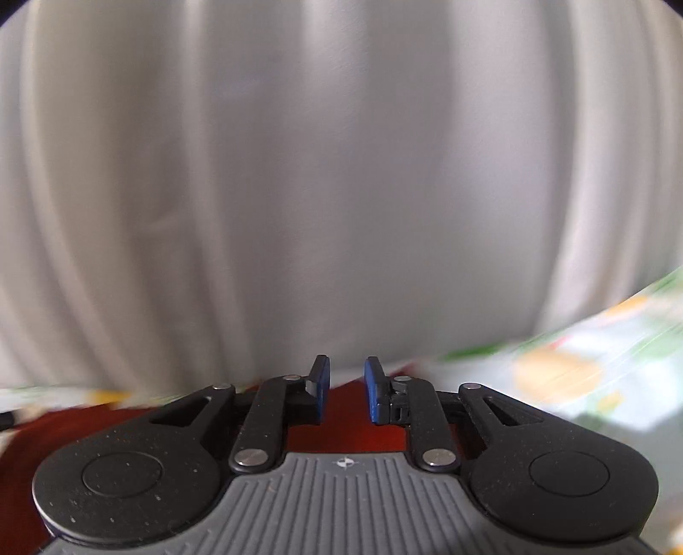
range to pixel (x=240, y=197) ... 20.0cm
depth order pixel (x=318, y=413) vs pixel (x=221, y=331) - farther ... pixel (x=221, y=331)
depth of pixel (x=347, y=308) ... 25.2cm
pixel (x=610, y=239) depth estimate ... 22.4cm
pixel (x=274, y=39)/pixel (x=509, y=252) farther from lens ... pixel (x=509, y=252)
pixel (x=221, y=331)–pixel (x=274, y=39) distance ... 22.9cm
